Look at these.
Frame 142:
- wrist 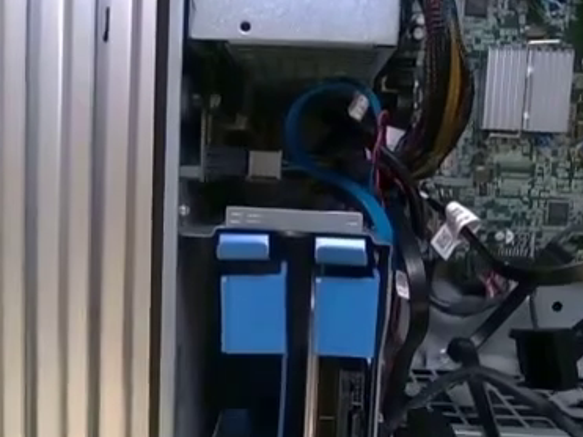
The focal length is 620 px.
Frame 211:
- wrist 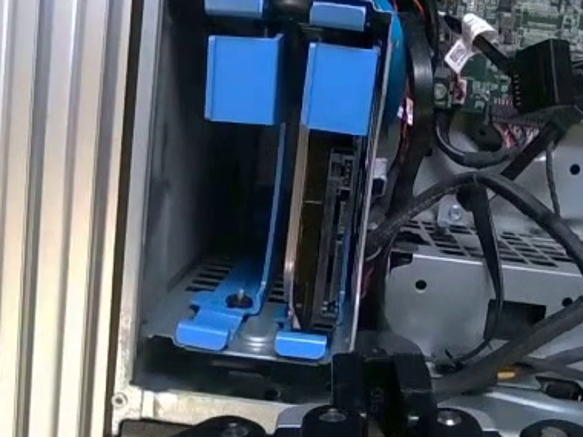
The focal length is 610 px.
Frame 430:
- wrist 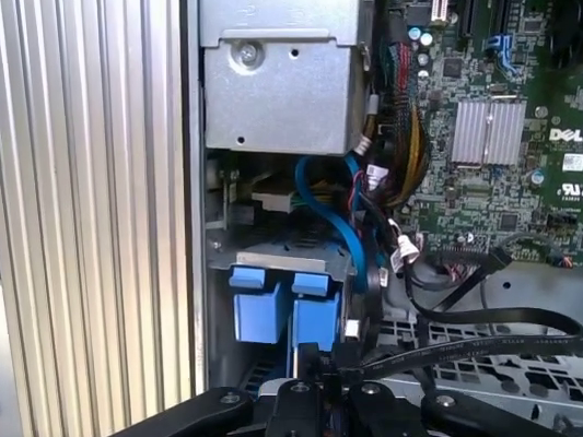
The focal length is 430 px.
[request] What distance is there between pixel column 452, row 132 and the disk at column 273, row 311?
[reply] About 18.6 cm
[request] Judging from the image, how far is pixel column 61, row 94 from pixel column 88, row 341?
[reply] About 24.3 cm
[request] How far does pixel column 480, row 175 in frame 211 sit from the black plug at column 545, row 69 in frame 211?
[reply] About 14.4 cm
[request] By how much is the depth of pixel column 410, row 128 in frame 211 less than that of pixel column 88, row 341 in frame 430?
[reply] 21.8 cm
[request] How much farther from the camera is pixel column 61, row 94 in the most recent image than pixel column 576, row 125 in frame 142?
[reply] 5.4 cm
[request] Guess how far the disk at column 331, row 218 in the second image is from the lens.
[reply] About 19.5 cm
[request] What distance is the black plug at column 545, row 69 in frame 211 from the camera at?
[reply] About 11.9 cm
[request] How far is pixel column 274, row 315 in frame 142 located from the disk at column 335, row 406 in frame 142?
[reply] About 3.9 cm
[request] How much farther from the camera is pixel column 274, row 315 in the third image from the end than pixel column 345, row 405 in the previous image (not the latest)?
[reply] 7.8 cm
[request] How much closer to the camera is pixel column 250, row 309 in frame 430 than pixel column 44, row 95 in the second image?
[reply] 13.4 cm
